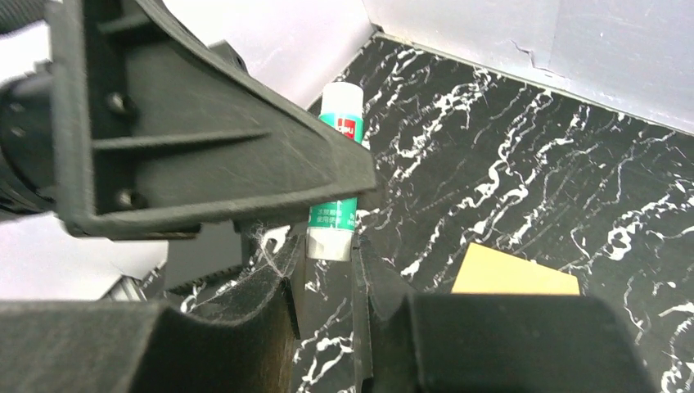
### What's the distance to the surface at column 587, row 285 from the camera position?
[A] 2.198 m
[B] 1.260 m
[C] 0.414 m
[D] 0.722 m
[C]

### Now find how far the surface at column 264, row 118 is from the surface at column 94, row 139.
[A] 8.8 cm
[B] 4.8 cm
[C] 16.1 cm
[B]

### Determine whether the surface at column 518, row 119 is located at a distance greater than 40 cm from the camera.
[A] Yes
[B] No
[A]

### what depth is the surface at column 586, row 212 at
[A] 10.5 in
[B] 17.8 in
[B]

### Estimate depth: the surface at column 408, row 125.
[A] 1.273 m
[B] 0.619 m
[B]

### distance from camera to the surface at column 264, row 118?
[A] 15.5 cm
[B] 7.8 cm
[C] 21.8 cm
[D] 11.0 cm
[D]

